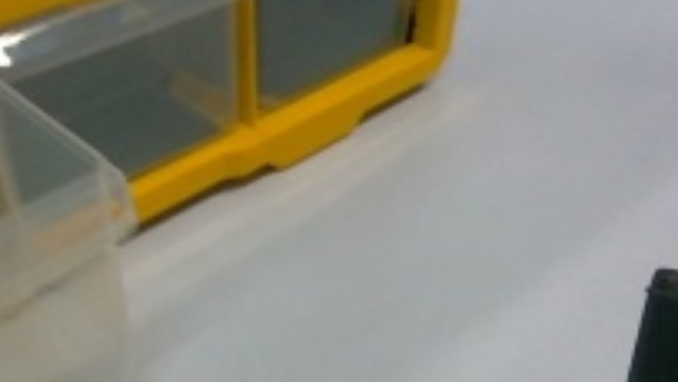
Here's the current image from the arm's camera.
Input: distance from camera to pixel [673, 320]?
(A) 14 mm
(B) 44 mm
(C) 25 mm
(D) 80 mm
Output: D
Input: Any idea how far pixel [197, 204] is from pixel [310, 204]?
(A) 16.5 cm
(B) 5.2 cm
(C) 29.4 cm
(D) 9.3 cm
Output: B
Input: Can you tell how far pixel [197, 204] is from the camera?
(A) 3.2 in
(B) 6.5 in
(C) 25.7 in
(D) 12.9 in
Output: D
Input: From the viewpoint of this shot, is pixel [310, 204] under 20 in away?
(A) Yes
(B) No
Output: A
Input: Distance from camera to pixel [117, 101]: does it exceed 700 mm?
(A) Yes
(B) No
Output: B
